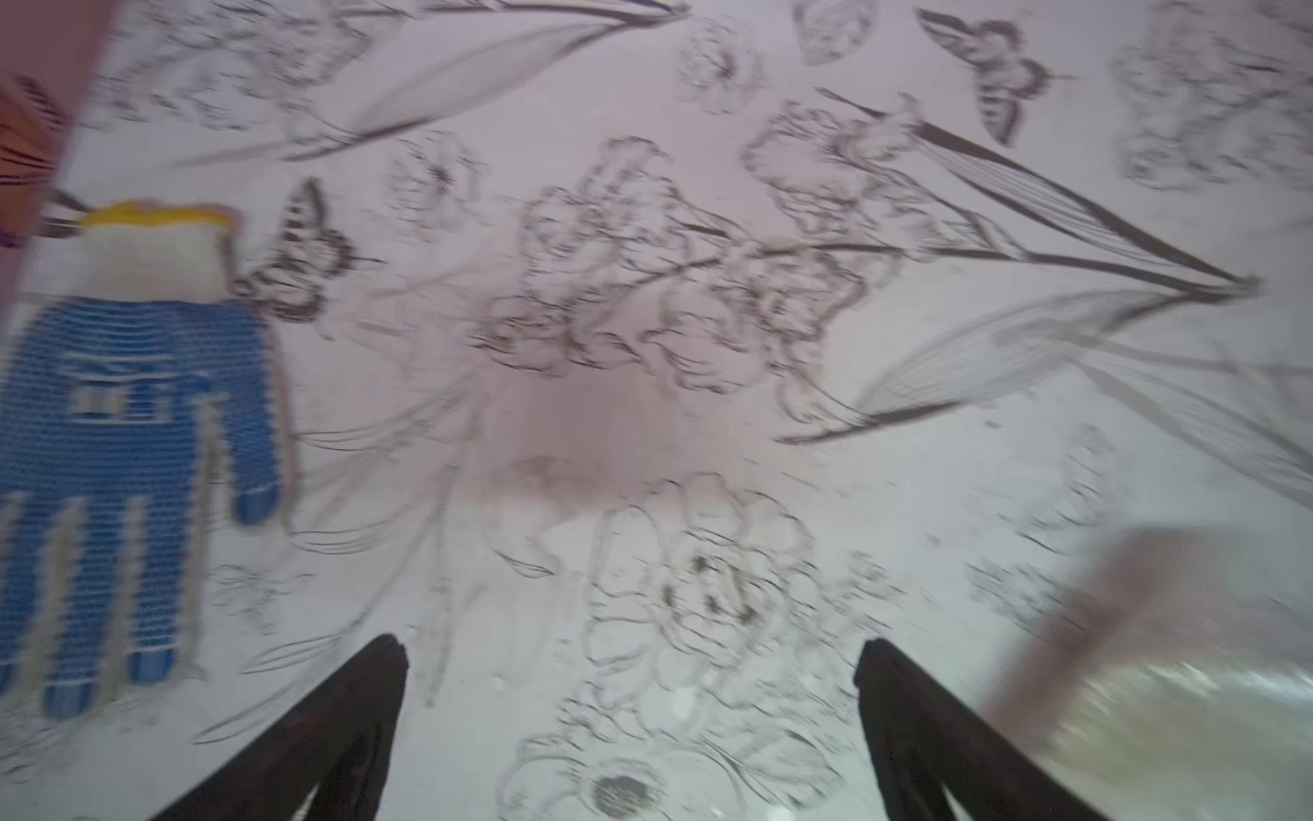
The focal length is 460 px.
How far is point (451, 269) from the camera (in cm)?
24.1
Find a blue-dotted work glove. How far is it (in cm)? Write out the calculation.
Location: (139, 380)
Opposite edges: (142, 209), (142, 683)
Apparent size = 683 - 209 = 474 px
True size: about 21.1 cm
Distance from the camera = focal length * true size / apparent size = 460 * 21.1 / 474 = 20.5 cm
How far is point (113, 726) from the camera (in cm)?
19.2
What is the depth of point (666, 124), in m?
0.262
